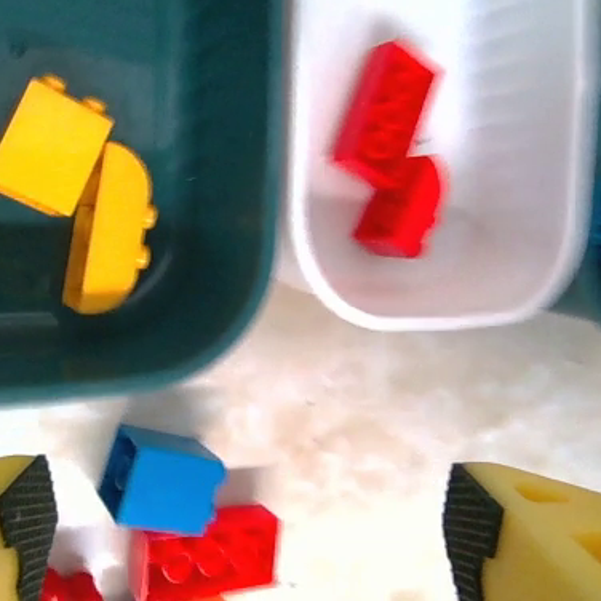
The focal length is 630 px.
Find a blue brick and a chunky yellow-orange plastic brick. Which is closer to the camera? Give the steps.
Blue brick: at (162, 480), depth ≈ 25.0 cm
Chunky yellow-orange plastic brick: at (51, 144), depth ≈ 22.0 cm
Compare the depths: 22.0 < 25.0
Closer: chunky yellow-orange plastic brick
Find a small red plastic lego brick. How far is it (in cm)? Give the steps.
Location: (395, 80)
Opposite edges: (360, 177), (408, 50)
Span in pixels = sqrt((408 - 360)^2 + (177 - 50)^2) = 136 px
True span ≈ 6.5 cm
Distance = focal length * true span / span in pixels = 630 * 6.5 / 136 = 30.1 cm
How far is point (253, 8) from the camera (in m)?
0.232
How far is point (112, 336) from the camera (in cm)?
24.4
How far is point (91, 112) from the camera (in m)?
0.226
